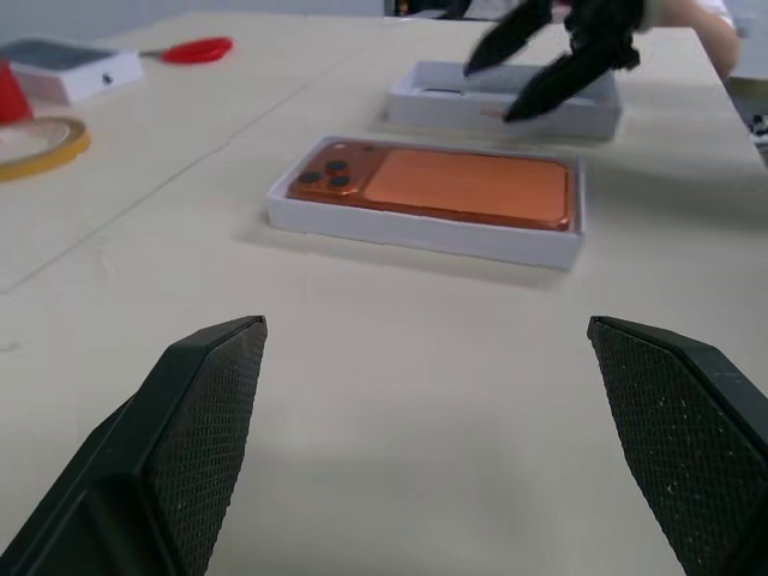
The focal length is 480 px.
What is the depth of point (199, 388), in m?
0.068
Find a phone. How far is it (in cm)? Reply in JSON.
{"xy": [340, 168], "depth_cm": 28.6}
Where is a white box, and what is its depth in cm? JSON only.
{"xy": [547, 249], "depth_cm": 23.9}
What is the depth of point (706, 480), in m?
0.066
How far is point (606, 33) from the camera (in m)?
0.296
